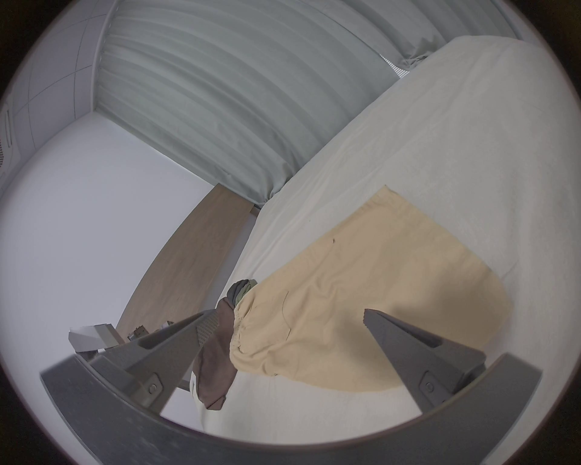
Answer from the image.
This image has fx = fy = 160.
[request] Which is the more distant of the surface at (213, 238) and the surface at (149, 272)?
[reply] Between the surface at (149, 272) and the surface at (213, 238), the one that lies farther from the camera is the surface at (213, 238).
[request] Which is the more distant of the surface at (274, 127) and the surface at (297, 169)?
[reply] Between the surface at (297, 169) and the surface at (274, 127), the one that lies farther from the camera is the surface at (297, 169).
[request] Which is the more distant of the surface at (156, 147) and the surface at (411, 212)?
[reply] Between the surface at (411, 212) and the surface at (156, 147), the one that lies farther from the camera is the surface at (156, 147).
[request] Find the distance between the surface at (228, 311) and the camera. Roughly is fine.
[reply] Relative to the camera, the surface at (228, 311) sits at a depth of 19 inches.
